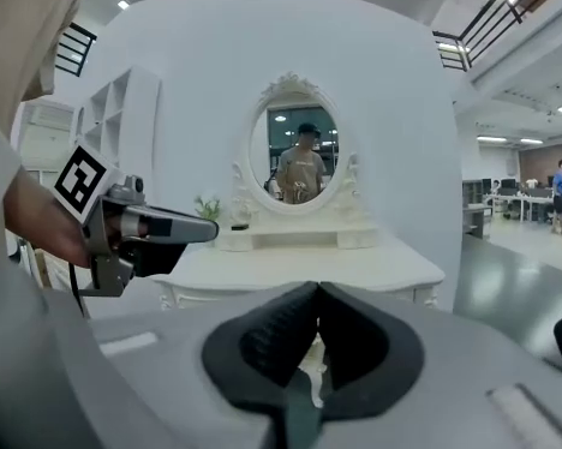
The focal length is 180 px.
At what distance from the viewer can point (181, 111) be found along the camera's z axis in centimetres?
101.2

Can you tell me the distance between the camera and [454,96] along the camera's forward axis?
1.488m

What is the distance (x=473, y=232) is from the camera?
89.78 inches

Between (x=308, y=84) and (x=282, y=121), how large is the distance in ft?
0.782

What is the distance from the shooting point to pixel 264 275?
2.025 feet

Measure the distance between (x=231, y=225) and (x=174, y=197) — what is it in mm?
495

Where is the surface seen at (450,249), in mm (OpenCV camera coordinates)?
(940, 185, 757)

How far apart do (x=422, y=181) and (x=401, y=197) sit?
14.5cm

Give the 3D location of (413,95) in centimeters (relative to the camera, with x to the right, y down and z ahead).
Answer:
(68.5, -67.6, 63.5)

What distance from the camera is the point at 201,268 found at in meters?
0.708

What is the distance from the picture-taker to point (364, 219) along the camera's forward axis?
81.8cm

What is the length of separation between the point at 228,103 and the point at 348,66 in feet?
2.349

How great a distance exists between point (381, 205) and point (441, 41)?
11.343ft

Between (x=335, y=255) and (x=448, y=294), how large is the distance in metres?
0.857

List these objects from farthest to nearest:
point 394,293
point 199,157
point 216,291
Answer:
point 199,157 → point 216,291 → point 394,293

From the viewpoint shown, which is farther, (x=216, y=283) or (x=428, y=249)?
(x=428, y=249)

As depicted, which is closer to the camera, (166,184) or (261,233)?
(261,233)

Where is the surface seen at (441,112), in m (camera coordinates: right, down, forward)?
(0.854, -0.592, 0.612)

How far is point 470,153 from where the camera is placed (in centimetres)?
190.0

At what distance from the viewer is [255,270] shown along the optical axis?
0.658 m

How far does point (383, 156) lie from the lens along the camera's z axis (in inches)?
29.71

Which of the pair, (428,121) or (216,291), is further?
(428,121)

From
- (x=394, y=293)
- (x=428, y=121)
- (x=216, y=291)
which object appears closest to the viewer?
(x=394, y=293)
